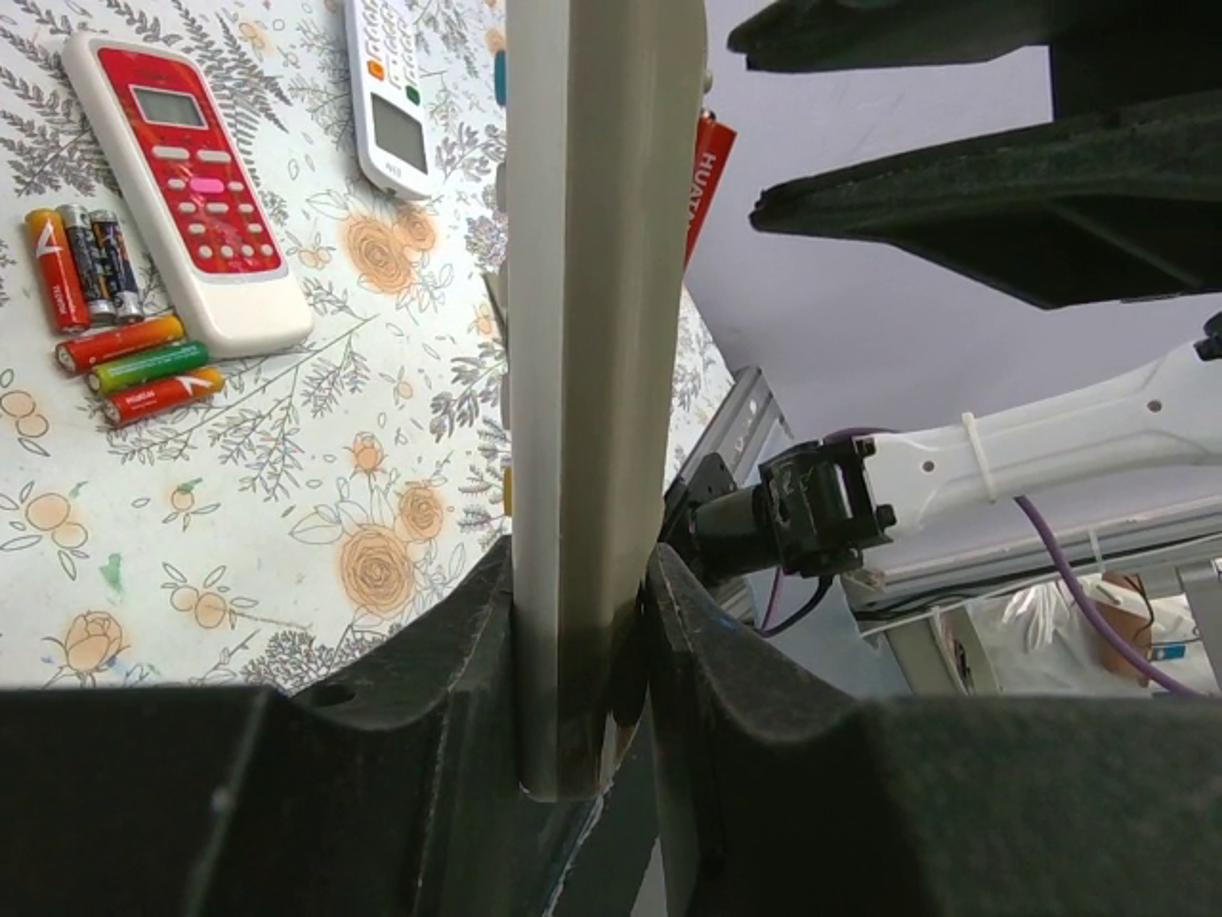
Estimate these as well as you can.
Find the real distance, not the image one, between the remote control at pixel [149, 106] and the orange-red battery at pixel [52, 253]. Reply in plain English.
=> Straight-line distance, the remote control at pixel [149, 106] to the orange-red battery at pixel [52, 253]: 81 millimetres.
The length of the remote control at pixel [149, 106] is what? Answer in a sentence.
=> The object referred to as the remote control at pixel [149, 106] is roughly 133 millimetres long.
